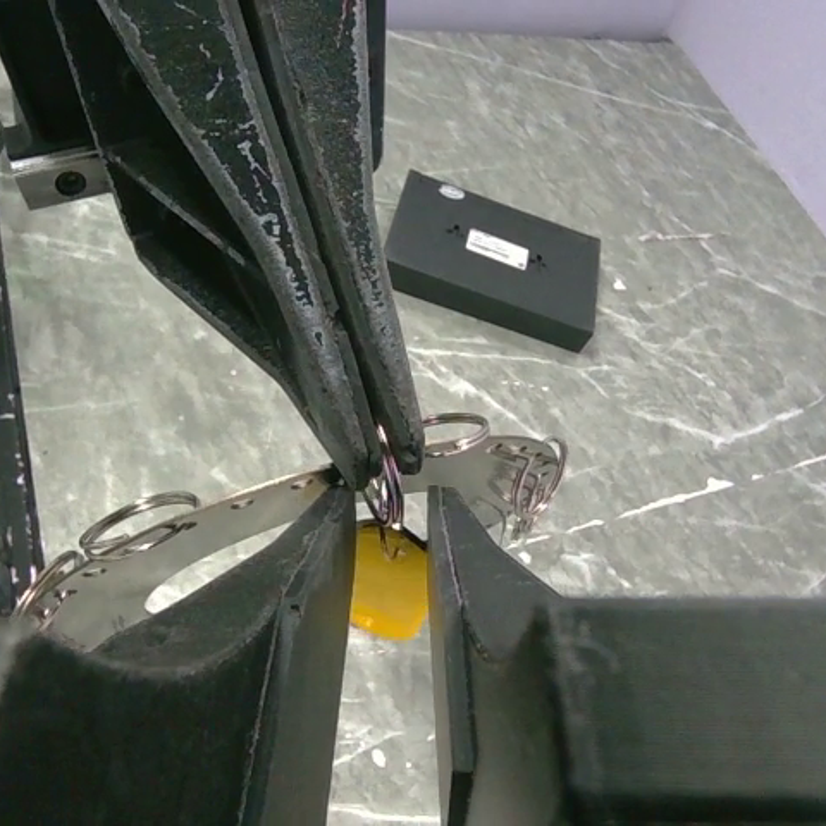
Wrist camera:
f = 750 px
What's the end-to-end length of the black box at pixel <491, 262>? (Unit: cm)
15.7 centimetres
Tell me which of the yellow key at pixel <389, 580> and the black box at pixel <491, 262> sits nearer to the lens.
the yellow key
